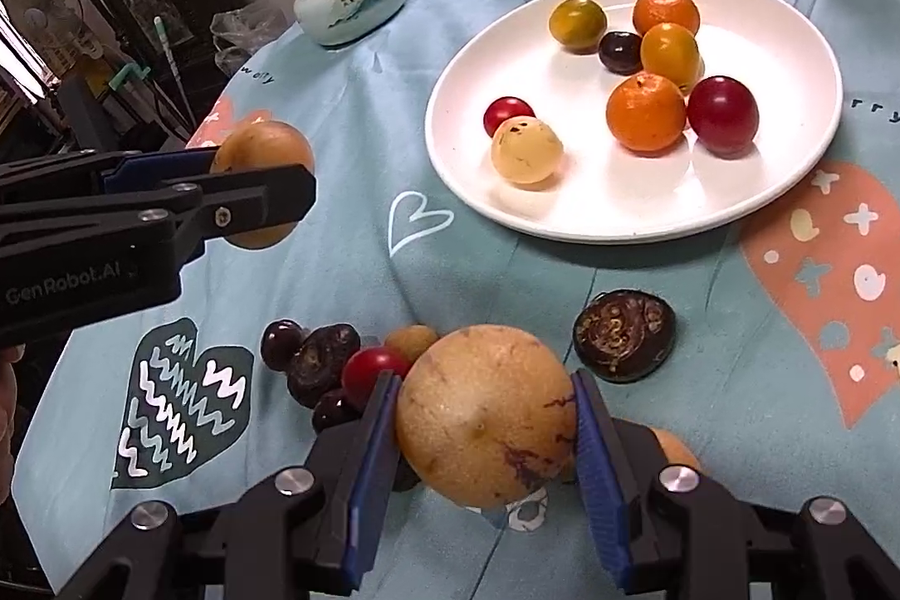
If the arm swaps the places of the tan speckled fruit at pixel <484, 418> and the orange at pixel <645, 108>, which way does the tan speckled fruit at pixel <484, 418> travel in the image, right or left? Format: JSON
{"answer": "right"}

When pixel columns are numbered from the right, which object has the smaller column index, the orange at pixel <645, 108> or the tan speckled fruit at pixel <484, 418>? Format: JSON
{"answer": "the orange"}

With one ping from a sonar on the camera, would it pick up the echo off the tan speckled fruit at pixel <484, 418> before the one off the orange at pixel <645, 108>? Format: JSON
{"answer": "yes"}

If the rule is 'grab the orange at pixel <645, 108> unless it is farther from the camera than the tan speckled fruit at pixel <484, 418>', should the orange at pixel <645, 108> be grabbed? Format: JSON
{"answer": "no"}

